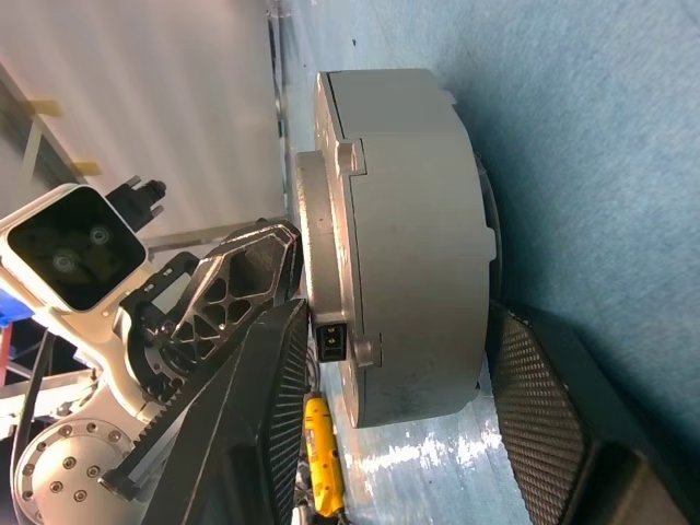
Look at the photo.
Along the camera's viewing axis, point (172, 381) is 16.5 centimetres out.
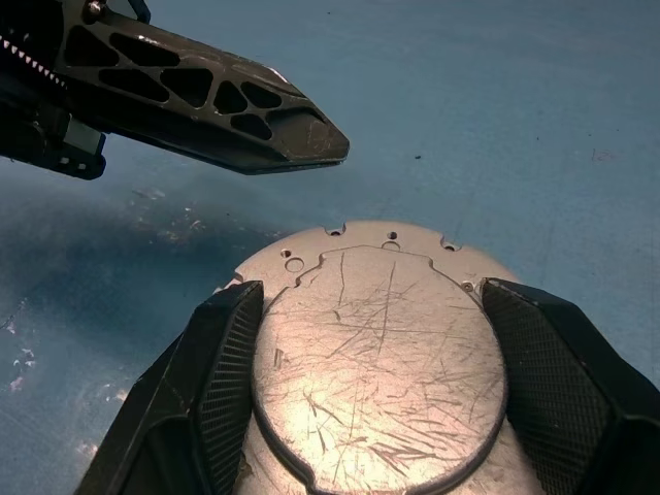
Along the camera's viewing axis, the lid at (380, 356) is 9.0 centimetres out.
